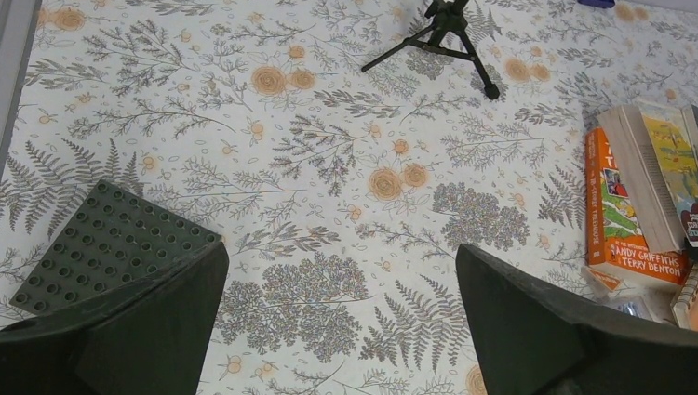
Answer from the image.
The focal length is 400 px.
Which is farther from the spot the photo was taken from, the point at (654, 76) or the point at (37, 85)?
The point at (654, 76) is deeper.
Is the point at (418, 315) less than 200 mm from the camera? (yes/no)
No.
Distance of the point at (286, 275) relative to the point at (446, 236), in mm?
Straight line: 189 mm.
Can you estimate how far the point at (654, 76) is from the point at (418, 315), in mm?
589 mm
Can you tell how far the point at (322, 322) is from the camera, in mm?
Estimated at 394 mm.
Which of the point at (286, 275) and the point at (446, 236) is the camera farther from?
The point at (446, 236) is further.
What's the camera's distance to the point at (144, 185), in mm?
Approximately 392 mm.
